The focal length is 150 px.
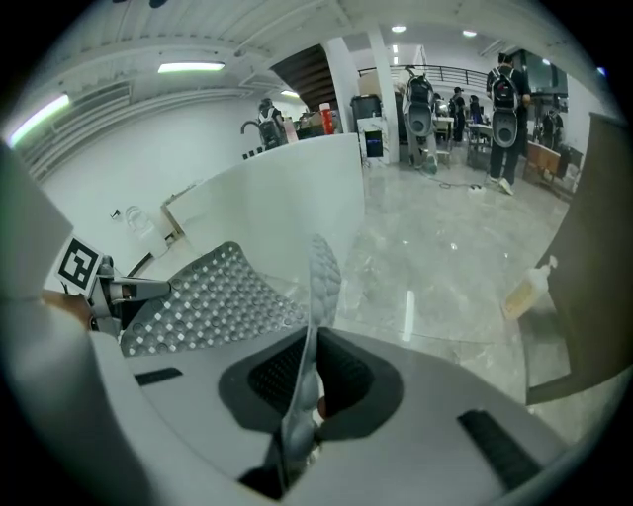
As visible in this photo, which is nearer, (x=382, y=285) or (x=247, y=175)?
(x=247, y=175)

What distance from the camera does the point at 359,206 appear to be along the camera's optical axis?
3.015 feet

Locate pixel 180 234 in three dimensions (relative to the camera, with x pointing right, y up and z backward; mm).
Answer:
(-2572, 368, -2167)

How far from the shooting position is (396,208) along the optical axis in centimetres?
108.5

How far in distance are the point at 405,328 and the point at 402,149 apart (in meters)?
3.155

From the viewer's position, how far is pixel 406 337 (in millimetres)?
434

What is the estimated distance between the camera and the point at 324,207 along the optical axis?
496mm

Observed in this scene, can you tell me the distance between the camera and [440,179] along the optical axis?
1.427 metres

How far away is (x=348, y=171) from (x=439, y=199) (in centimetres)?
102.1

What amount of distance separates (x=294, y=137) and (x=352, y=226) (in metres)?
0.743

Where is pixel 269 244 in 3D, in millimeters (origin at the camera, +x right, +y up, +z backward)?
(-207, 41, -605)

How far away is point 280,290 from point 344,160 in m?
0.693

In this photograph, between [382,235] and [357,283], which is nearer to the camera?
[357,283]

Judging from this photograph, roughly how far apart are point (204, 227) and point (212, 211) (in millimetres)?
271

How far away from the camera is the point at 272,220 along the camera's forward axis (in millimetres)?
496

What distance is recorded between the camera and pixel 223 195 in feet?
1.665

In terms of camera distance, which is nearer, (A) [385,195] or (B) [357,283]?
(B) [357,283]

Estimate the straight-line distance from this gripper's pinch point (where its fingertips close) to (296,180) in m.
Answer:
0.373

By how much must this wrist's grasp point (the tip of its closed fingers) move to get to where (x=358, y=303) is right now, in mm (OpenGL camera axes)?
(169, -150, -477)

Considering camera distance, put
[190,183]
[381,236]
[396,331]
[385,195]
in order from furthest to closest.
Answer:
[190,183], [385,195], [381,236], [396,331]

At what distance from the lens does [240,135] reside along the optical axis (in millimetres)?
3078

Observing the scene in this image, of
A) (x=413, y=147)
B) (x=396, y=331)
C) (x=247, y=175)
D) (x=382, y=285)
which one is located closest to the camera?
(x=247, y=175)

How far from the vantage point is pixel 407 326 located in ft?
1.514

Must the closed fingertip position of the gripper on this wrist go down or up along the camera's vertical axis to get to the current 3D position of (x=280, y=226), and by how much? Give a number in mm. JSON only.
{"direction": "up", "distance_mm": 149}

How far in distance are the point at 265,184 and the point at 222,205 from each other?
0.302 m

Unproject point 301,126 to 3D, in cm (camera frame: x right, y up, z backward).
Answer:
(-37.1, 264.6, -252.1)

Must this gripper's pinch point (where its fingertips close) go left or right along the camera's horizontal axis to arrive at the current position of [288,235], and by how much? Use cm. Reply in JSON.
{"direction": "left", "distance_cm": 10.2}
